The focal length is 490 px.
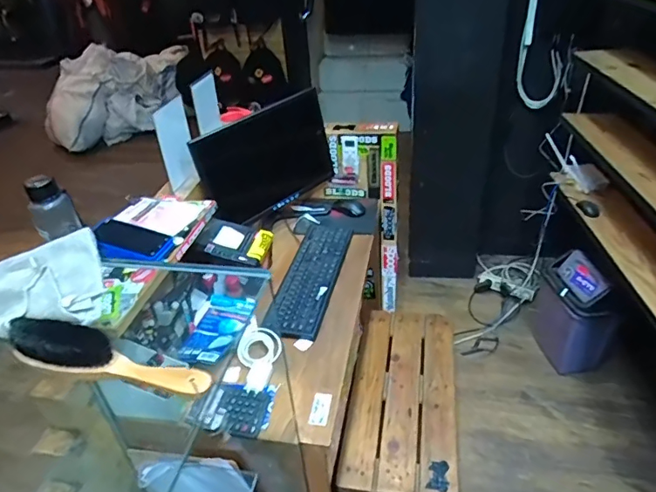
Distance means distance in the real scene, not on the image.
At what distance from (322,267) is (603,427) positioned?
129.9 cm

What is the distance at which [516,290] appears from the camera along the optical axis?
237.4 cm

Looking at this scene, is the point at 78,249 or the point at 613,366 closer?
the point at 78,249

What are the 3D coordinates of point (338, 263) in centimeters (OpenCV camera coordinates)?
(3.0, 4.9, 134.9)

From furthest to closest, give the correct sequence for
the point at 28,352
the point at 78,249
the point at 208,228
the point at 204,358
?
the point at 208,228 > the point at 204,358 > the point at 78,249 > the point at 28,352

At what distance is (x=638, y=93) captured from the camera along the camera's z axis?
142.1cm

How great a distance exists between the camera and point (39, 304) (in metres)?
0.60

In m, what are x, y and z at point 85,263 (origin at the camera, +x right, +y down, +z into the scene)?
(-0.345, 0.025, 0.693)

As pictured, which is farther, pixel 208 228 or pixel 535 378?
pixel 535 378

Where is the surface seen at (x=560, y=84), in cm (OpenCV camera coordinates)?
(99.1, -69.0, 207.8)

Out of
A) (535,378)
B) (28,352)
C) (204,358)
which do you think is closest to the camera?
(28,352)

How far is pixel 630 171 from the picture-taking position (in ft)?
4.83

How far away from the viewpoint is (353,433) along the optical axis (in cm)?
120.6

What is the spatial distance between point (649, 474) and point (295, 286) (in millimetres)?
1402

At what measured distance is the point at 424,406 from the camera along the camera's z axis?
51.37 inches

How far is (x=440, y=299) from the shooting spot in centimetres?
242.6

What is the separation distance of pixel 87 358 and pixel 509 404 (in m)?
1.77

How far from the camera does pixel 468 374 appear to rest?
6.678ft

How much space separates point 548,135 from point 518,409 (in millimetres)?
1131

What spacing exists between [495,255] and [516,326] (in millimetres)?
529

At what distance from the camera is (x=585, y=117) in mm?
1790

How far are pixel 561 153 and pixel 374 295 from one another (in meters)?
1.02

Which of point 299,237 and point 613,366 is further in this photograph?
point 613,366
